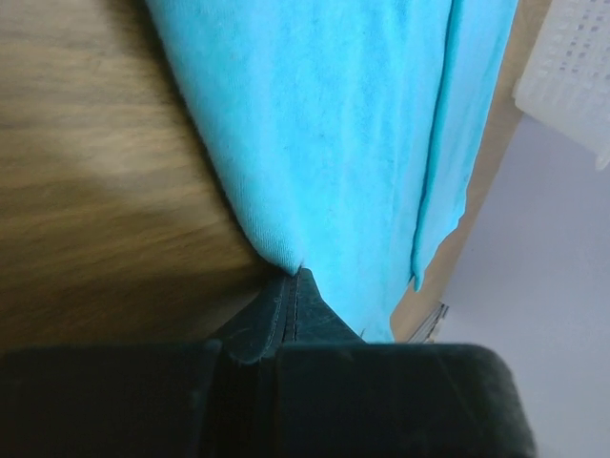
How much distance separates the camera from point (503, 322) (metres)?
0.656 m
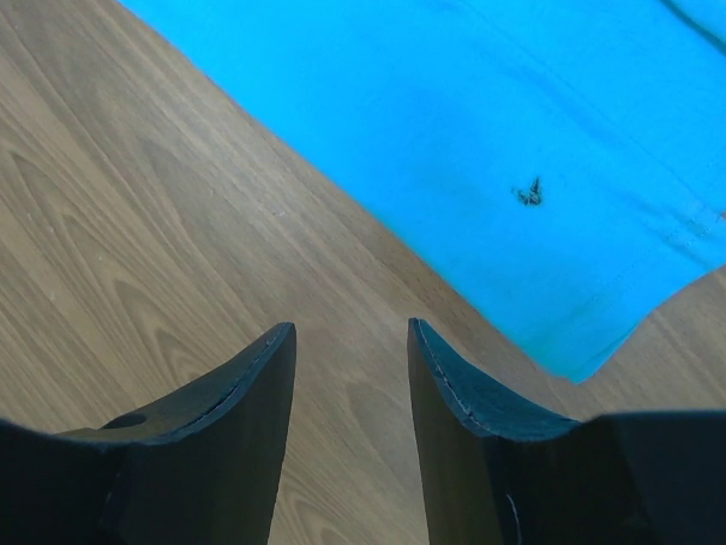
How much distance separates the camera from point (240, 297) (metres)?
0.239 m
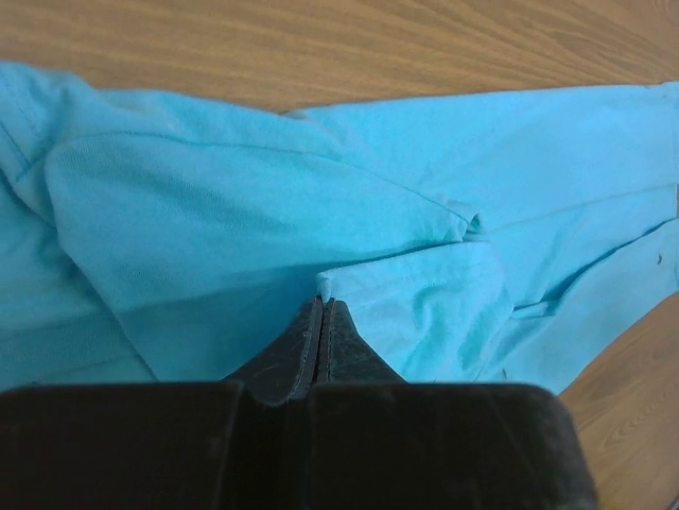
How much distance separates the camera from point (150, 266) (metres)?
0.145 m
